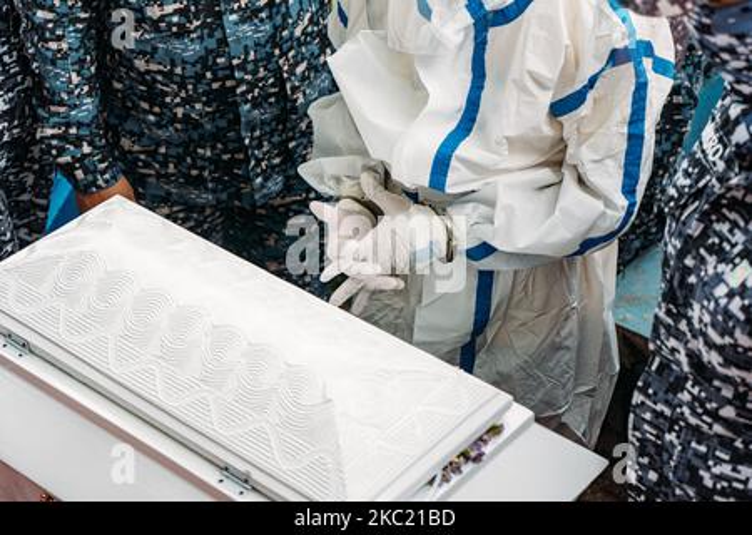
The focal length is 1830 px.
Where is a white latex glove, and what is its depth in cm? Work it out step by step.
Pixel: (398, 236)
Edge pixels: (343, 271), (435, 213)
Span in the image = √((435 - 343)² + (271 - 213)²) = 109 px
True span ≈ 15.0 cm
Distance from the camera = focal length × true span / span in the image = 1830 × 15.0 / 109 = 251.8 cm
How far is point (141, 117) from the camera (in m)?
2.794
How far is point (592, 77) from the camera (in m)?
2.399
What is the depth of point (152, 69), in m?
2.714
